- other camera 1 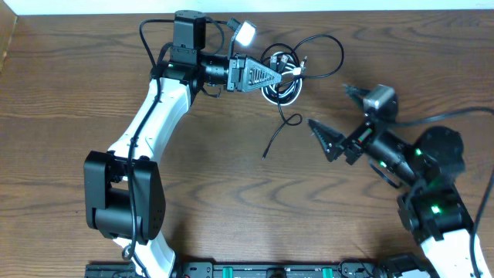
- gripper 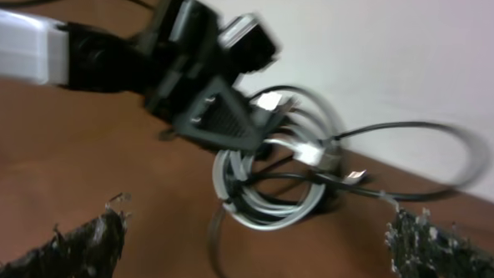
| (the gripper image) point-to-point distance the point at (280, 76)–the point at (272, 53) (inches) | 17.0 |
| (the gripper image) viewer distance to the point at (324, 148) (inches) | 7.9 |
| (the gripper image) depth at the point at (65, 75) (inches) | 9.1 |
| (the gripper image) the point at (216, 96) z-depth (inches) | 8.9 |
